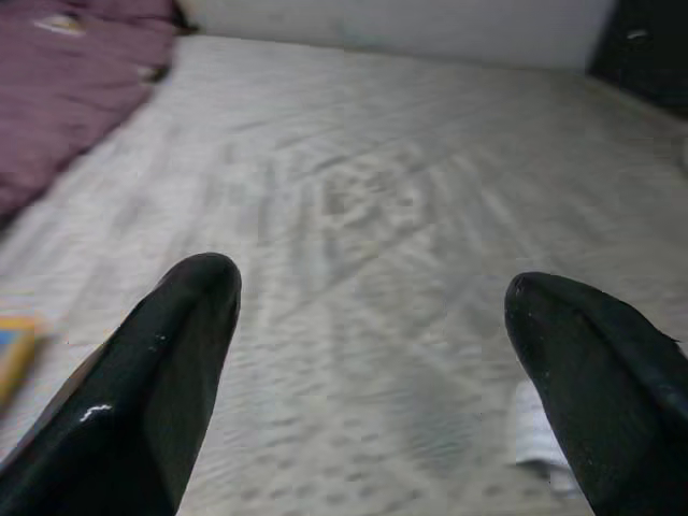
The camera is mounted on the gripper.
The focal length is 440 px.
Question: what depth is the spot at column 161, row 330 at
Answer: Approximately 6.6 cm.

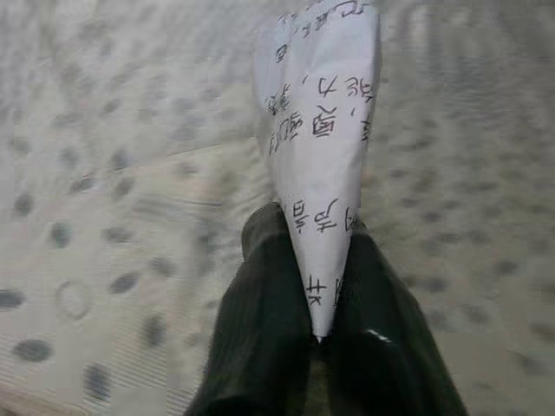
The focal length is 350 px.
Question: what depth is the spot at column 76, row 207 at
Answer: Approximately 10.7 cm.

